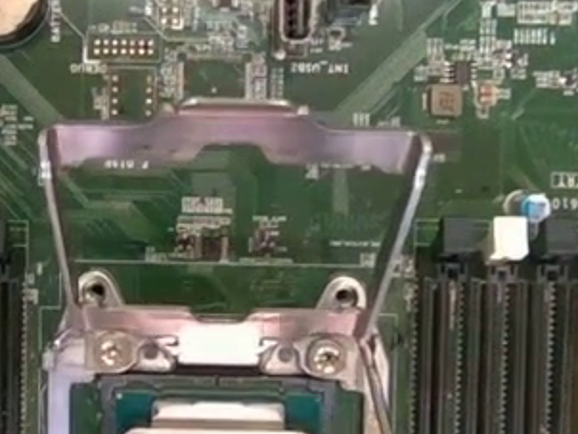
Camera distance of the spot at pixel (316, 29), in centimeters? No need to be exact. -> roughly 17 centimeters
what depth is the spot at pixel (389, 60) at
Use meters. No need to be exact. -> roughly 0.17 meters
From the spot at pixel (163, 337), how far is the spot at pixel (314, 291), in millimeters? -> roughly 35 millimeters
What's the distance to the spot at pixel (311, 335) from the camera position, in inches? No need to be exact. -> roughly 7 inches
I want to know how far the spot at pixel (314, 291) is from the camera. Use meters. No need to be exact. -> roughly 0.17 meters
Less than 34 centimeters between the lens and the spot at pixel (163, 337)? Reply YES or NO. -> YES
